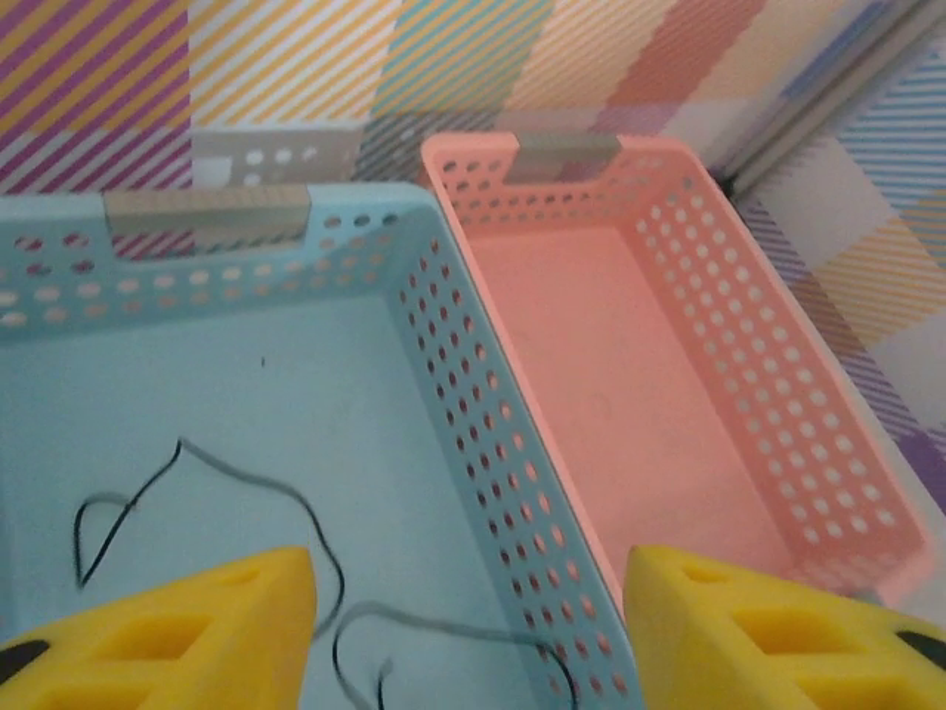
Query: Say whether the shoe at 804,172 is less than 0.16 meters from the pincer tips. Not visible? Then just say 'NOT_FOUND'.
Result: NOT_FOUND
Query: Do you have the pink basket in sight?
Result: yes
